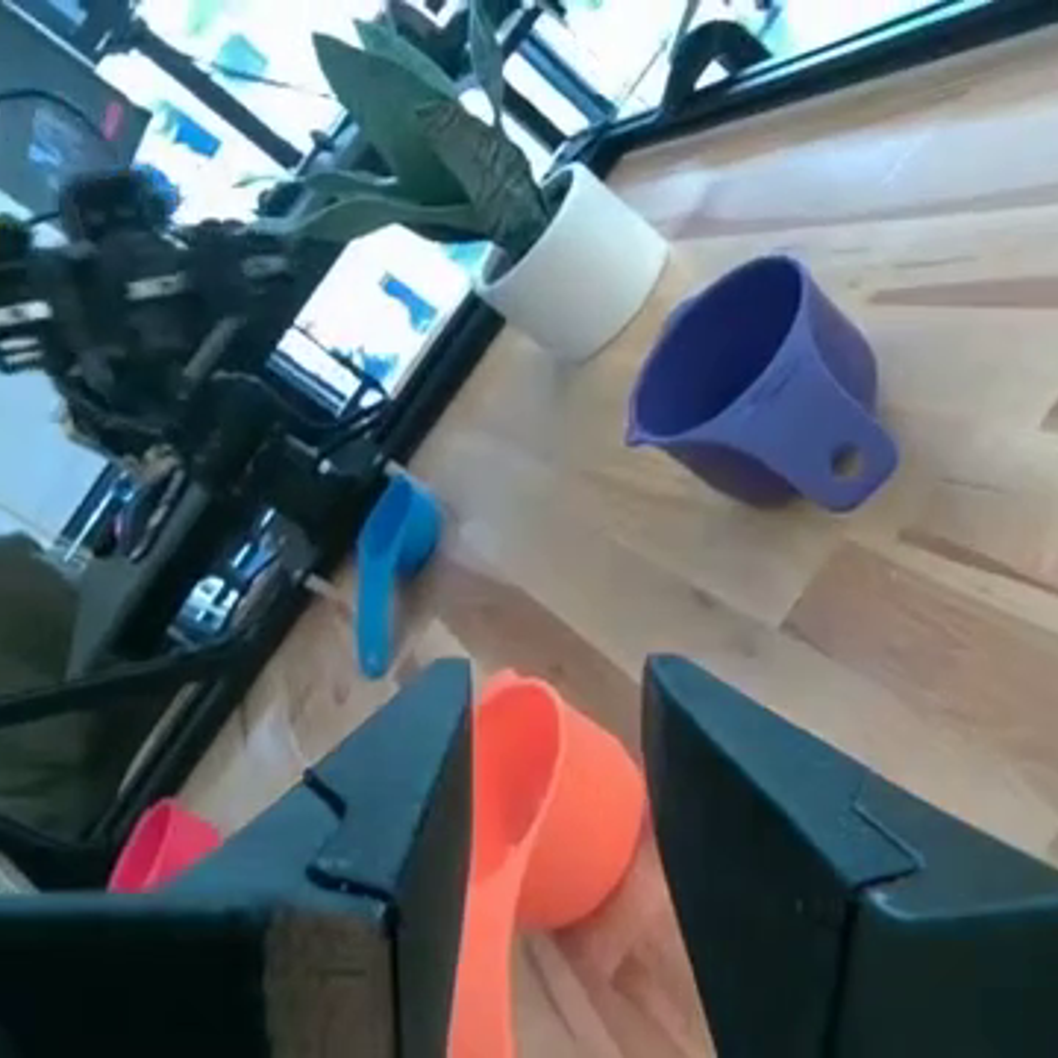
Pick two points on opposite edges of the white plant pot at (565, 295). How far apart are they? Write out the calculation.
True size ≈ 9.6 cm
Edges: (524, 334), (625, 204)
Apparent size = √((625 - 524)² + (334 - 204)²) = 165 px
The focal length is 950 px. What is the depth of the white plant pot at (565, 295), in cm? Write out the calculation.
Distance from the camera = focal length × true size / apparent size = 950 × 9.6 / 165 = 55.3 cm
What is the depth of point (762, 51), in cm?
62.5
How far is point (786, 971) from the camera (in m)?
0.069
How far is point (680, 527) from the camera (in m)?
0.405
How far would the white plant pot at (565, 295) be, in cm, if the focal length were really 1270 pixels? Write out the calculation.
Distance from the camera = focal length × true size / apparent size = 1270 × 9.6 / 165 = 73.9 cm
